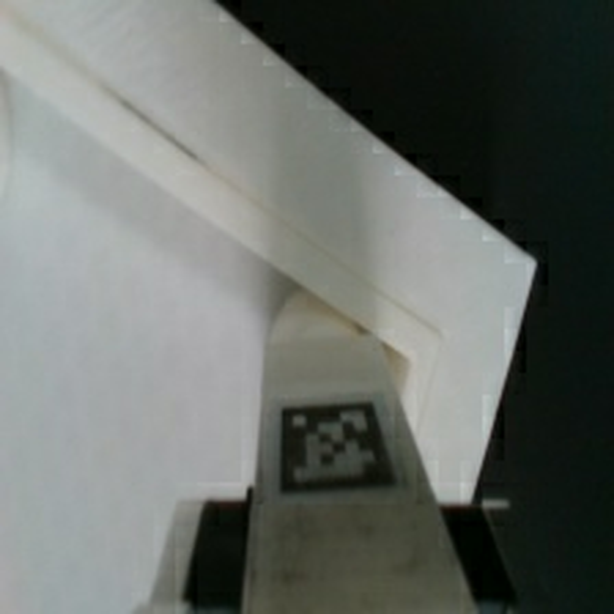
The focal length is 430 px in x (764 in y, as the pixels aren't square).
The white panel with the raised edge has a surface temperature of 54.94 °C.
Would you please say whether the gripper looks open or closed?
The gripper appears to be closed.

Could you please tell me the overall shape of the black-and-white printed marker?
The printed marker is roughly square.

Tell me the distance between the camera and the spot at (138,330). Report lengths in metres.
0.140

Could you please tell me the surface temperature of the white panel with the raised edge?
The white panel's surface temperature is 54.94 °C.

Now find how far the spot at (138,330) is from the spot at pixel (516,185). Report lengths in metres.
0.127

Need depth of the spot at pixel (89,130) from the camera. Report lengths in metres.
0.107

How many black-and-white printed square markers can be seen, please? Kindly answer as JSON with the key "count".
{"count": 1}

